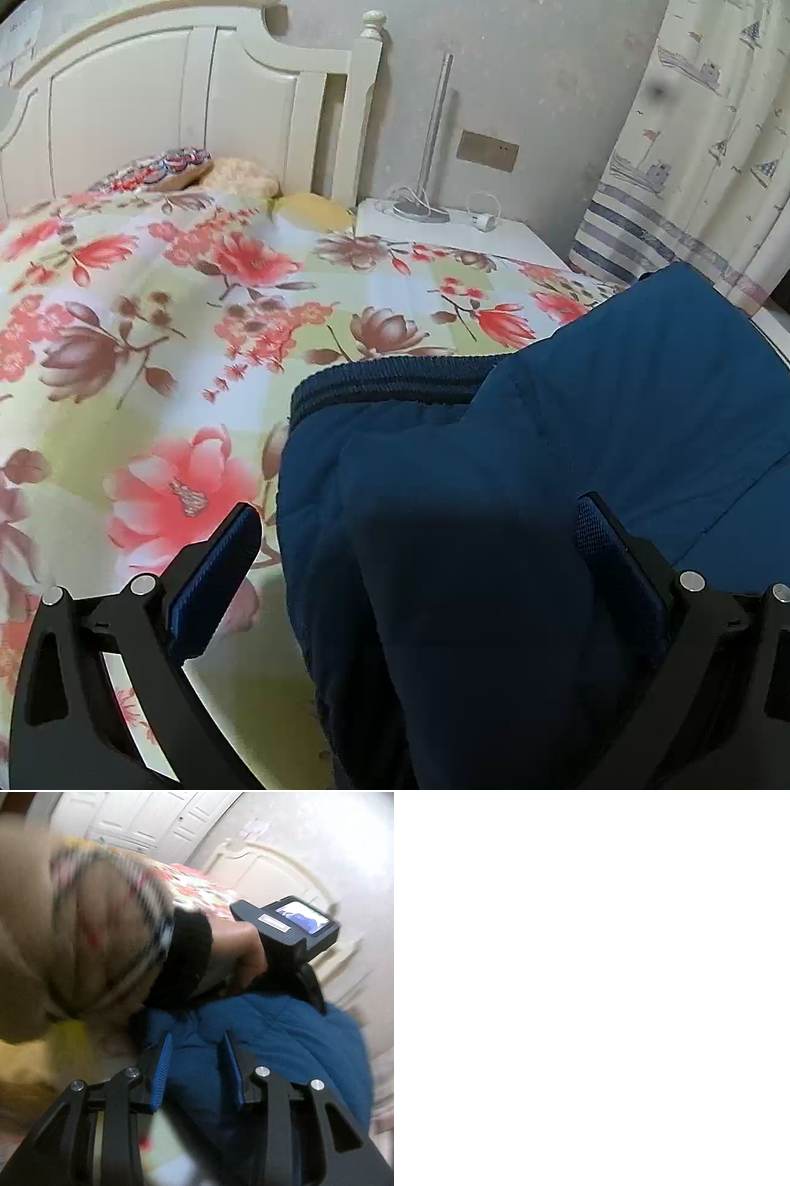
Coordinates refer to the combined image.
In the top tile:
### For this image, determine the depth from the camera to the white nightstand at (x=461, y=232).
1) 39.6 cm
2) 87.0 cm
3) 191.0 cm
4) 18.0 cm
2

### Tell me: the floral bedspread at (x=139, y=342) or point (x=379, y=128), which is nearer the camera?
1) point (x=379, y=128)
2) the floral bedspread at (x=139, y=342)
2

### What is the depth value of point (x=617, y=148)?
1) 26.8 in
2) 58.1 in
1

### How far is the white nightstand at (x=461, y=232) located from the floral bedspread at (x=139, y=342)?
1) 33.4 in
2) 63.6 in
1

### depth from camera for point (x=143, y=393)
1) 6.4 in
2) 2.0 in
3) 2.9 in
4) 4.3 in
1

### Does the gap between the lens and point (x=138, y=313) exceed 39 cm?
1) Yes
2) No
2

